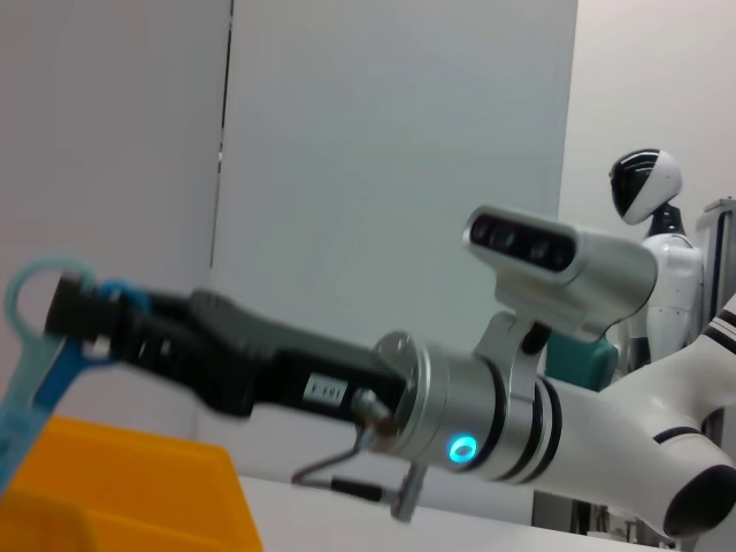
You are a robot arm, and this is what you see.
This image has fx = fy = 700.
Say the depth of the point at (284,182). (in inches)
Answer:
32.4 in
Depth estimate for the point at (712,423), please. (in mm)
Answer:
1812 mm
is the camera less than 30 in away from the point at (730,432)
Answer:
No
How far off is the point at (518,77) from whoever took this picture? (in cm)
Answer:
76.0 cm
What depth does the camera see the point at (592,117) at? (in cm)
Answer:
247.7 cm
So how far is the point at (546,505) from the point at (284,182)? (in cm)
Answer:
169.7 cm
